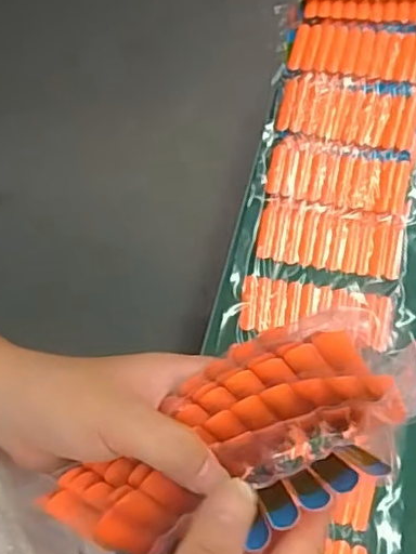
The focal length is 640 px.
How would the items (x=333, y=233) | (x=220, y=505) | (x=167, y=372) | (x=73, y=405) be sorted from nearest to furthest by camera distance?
(x=220, y=505)
(x=73, y=405)
(x=167, y=372)
(x=333, y=233)

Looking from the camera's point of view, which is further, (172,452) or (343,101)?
(343,101)

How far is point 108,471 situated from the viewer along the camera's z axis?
30.9 cm

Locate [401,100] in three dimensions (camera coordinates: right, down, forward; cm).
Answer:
(22.3, -20.4, 76.7)

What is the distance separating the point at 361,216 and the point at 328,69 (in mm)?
188

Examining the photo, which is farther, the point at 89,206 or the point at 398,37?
the point at 89,206

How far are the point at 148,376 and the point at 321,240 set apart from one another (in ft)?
1.497

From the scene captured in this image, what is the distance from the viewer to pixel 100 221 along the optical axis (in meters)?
1.983

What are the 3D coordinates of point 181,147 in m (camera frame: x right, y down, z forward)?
(-0.081, -0.380, 1.895)

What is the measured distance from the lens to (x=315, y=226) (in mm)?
736

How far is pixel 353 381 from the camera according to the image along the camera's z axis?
0.287m

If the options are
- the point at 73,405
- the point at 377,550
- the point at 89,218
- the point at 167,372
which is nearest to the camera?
the point at 73,405

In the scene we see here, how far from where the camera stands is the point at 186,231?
6.326 feet

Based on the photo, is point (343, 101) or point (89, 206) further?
point (89, 206)

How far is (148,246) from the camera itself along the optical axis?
1968mm

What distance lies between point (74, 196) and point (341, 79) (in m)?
1.376

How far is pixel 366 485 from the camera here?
59.4 centimetres

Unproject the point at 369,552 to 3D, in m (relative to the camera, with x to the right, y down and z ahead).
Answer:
(0.145, 0.248, 0.573)

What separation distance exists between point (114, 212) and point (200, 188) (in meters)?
0.289

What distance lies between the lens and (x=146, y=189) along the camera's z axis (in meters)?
1.960

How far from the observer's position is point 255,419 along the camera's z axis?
12.11 inches

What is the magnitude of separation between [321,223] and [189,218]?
3.974 feet

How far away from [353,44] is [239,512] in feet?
2.195
